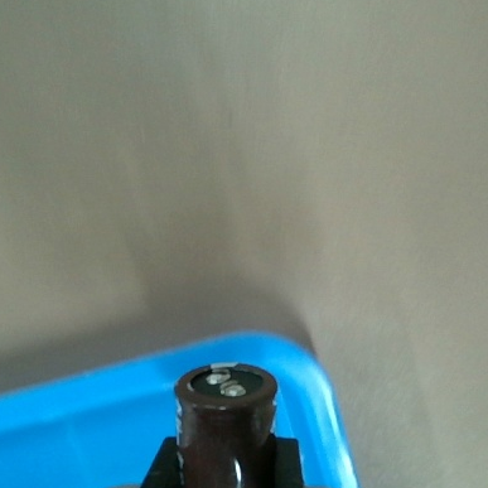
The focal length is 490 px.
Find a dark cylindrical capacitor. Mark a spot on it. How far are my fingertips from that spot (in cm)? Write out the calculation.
Where the fingertips would meet: at (229, 483), depth ≈ 16.4 cm
Dark cylindrical capacitor: at (226, 400), depth ≈ 13.0 cm
Ahead = object depth - fingertip depth = 13.0 - 16.4 = -3.4 cm
Right of the fingertips ≈ 0.1 cm
Down from the fingertips ≈ -3.5 cm
Distance = √(ahead² + right² + down²) = √((-3.4)² + 0.1² + (-3.5)²) = 4.9 cm
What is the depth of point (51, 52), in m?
0.208
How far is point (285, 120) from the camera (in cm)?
21.1
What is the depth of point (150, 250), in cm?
22.5
